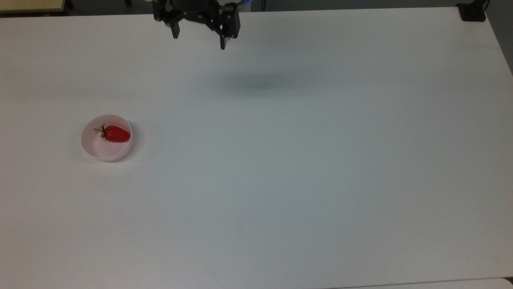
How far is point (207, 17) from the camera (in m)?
0.60
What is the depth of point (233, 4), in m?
0.59
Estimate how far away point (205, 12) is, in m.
0.59
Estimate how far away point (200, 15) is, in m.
0.59
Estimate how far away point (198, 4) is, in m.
0.55
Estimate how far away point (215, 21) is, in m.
0.62
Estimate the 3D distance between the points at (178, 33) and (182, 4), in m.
0.14
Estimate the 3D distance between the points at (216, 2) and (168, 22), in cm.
10.7
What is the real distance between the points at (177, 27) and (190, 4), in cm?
13.4
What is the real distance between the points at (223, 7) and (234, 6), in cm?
1.9
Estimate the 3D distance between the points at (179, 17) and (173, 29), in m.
0.05
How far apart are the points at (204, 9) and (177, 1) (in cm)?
4.2
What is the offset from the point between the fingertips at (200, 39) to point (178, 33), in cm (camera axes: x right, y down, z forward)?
-4.2, -1.3, -0.1
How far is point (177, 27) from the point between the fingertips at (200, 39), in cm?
4.7
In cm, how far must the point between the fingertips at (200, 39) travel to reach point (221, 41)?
5.2
